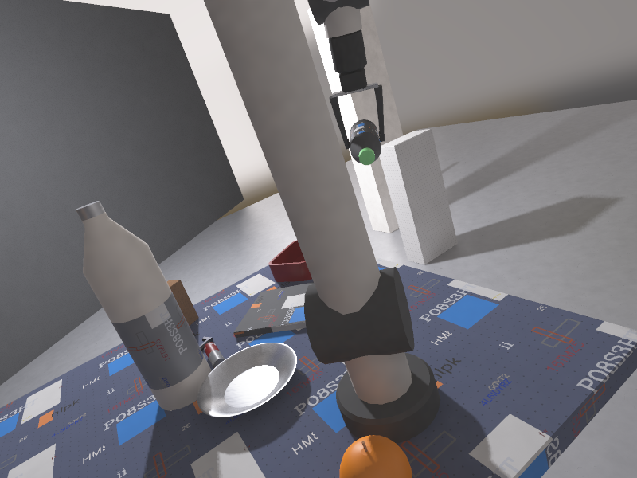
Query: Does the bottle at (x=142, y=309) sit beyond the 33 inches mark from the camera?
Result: no
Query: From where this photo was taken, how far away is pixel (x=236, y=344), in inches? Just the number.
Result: 27.8
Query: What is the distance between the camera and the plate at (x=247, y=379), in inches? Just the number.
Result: 23.4
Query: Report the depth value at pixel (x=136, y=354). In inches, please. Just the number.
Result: 22.1
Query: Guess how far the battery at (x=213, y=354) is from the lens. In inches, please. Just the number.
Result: 26.0
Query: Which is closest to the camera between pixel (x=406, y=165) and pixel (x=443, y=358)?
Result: pixel (x=443, y=358)
